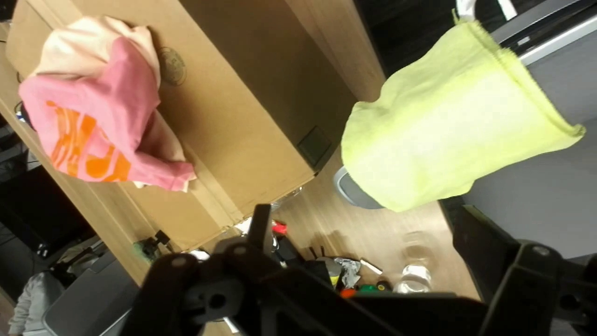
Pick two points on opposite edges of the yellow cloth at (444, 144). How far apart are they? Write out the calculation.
True size ~ 15.5 cm
Endpoints: (381, 205), (525, 66)
Size in the image = sqrt((525 - 381)**2 + (205 - 66)**2) = 200 px
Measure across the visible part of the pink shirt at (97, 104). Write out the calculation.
True size ~ 21.8 cm
Endpoints: (72, 23), (122, 181)
Size in the image = sqrt((122 - 72)**2 + (181 - 23)**2) = 166 px
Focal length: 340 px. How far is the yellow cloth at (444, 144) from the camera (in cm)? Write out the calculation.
Distance from the camera = focal length * true size / size in the image = 340 * 15.5 / 200 = 26.4 cm
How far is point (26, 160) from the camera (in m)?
2.709
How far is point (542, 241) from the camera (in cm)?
80.0
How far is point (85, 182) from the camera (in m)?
1.179
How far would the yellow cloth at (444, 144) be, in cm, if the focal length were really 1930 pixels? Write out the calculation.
Distance from the camera = focal length * true size / size in the image = 1930 * 15.5 / 200 = 149.6 cm
